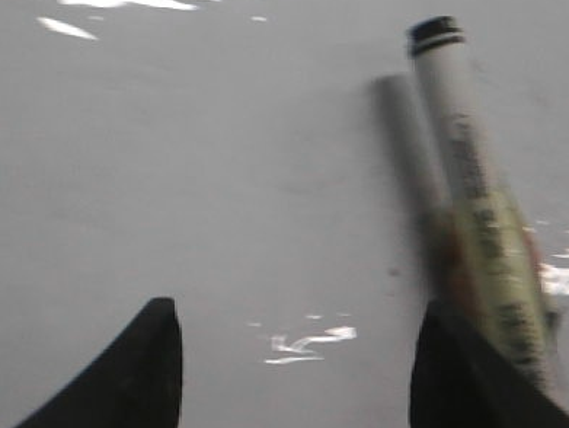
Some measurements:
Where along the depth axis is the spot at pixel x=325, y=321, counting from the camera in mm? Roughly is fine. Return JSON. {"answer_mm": 200}
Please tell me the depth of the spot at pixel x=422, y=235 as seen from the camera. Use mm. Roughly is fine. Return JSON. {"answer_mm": 210}
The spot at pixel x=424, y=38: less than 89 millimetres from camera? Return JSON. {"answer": false}
